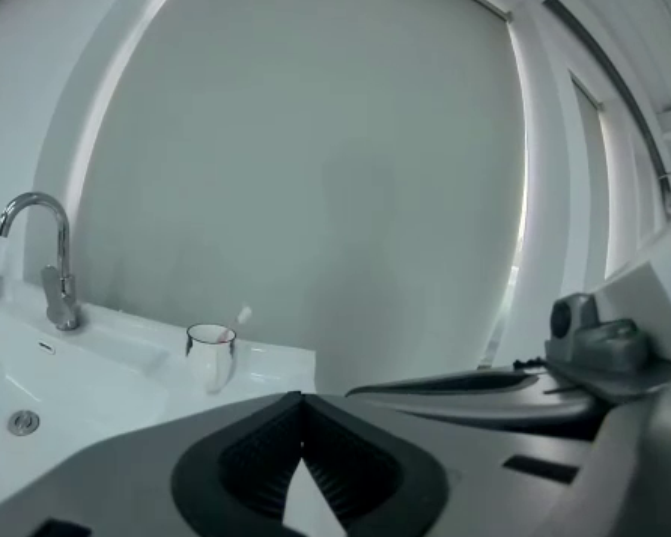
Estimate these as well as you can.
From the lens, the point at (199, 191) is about 51.4 centimetres away.
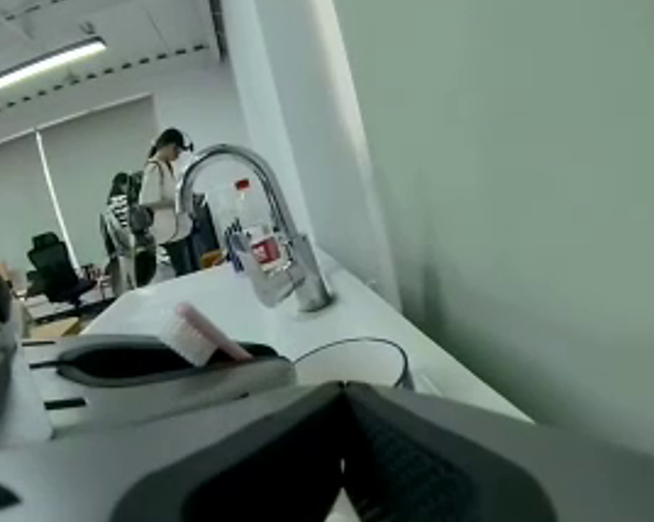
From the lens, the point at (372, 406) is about 9.6 centimetres away.
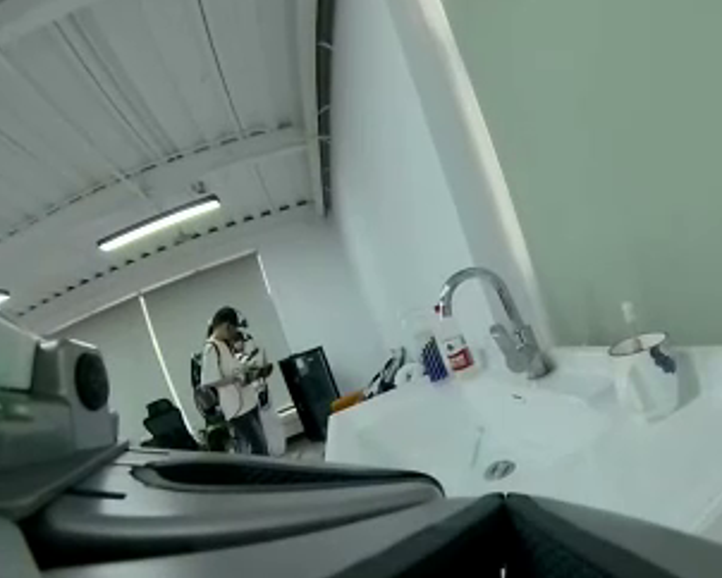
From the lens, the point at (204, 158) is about 328.9 centimetres away.
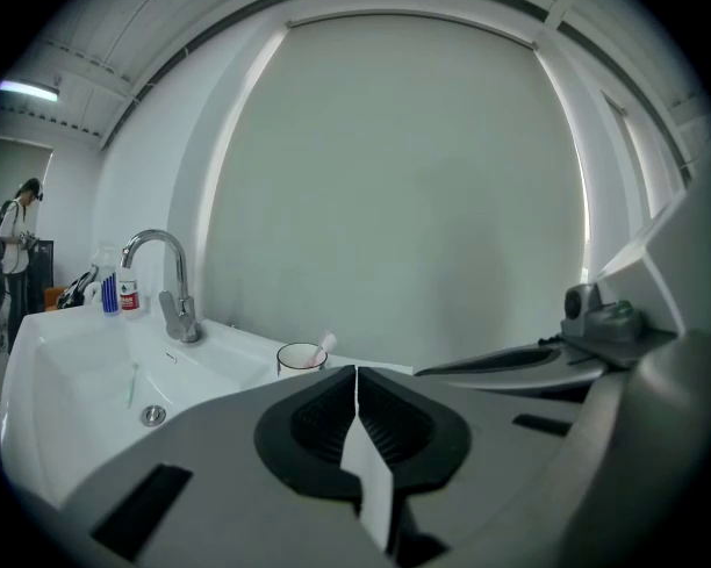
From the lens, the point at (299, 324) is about 52.4 centimetres away.
